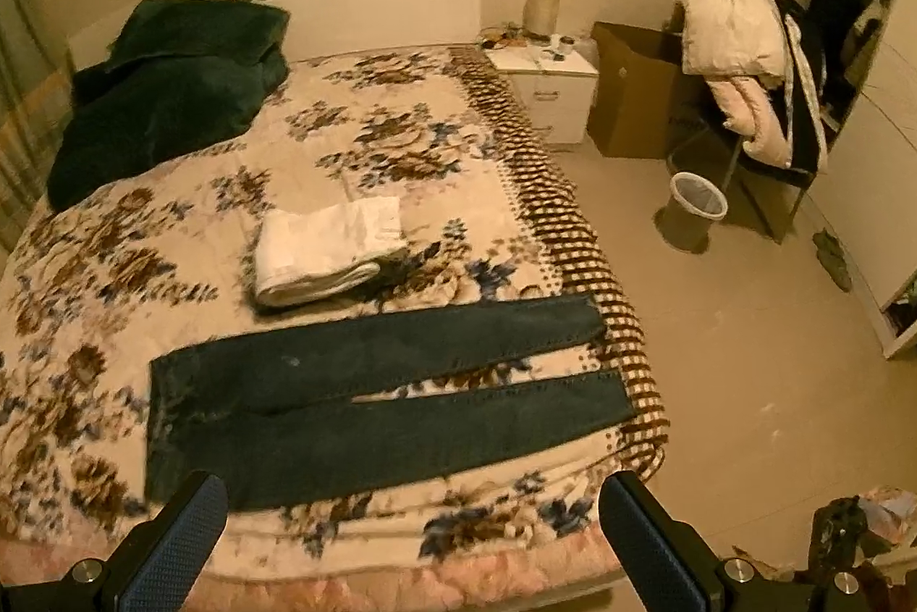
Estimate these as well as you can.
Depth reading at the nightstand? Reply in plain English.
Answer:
It's about 1582 millimeters away.
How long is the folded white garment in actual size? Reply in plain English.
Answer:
I'd put the folded white garment at 280 millimeters.
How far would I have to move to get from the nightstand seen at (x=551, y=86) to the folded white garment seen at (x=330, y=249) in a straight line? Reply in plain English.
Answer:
Estimated: 1420 millimeters.
